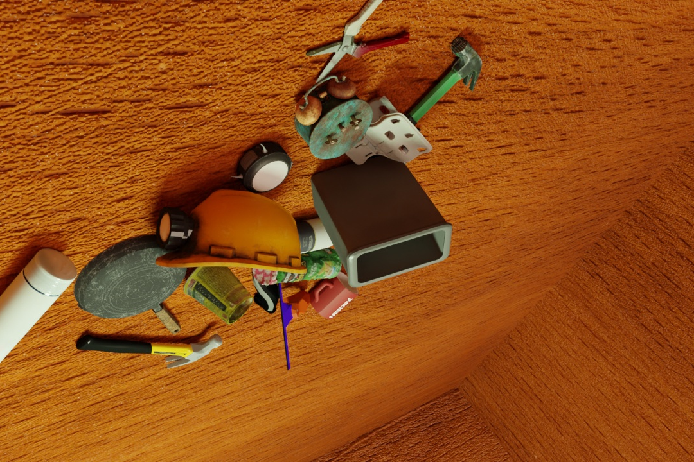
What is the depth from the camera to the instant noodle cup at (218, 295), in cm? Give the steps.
Edge pixels: (193, 271), (247, 310)
Real size parallel to the image plane: about 12.7 cm
Size in pixels = sqrt((247 - 193)^2 + (310 - 271)^2) = 67 px
Focal length: about 590 px
Depth = focal length * real size / size in pixels = 590 * 12.7 / 67 = 111.8 cm
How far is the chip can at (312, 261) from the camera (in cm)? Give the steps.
Edge pixels: (252, 276), (340, 261)
Real size parallel to the image plane: about 19.1 cm
Size in pixels = sqrt((340 - 252)^2 + (276 - 261)^2) = 89 px
Depth = focal length * real size / size in pixels = 590 * 19.1 / 89 = 126.6 cm
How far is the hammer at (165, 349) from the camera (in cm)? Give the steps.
Edge pixels: (76, 345), (220, 345)
Real size parallel to the image plane: about 29.8 cm
Size in pixels = 220 - 76 = 144 px
Depth = focal length * real size / size in pixels = 590 * 29.8 / 144 = 122.1 cm
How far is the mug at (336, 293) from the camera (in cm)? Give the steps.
Edge pixels: (312, 307), (347, 277)
Real size parallel to the image plane: about 11.5 cm
Size in pixels = sqrt((347 - 312)^2 + (307 - 277)^2) = 46 px
Depth = focal length * real size / size in pixels = 590 * 11.5 / 46 = 147.5 cm
